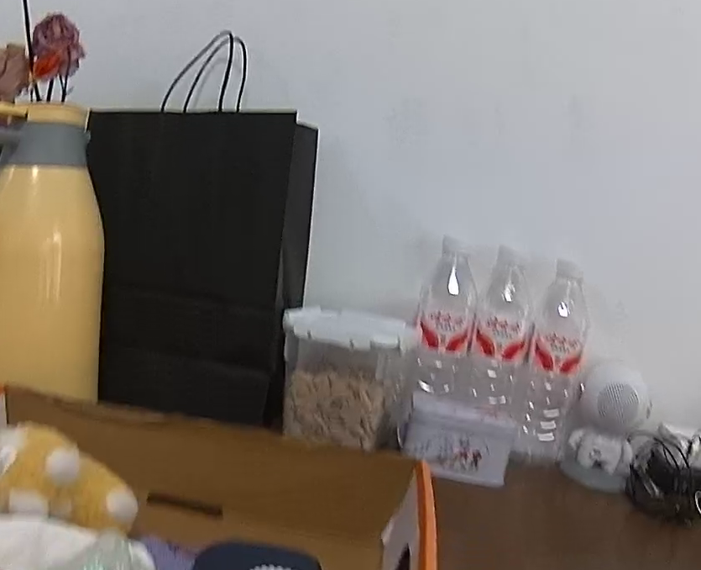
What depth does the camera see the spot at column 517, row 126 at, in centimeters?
68.7
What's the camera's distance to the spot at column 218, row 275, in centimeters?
62.8
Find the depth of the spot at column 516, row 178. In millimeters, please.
690
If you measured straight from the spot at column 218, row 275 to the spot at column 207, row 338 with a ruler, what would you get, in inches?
2.6
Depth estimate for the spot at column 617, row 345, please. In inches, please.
26.8
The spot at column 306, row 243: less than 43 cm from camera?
No.
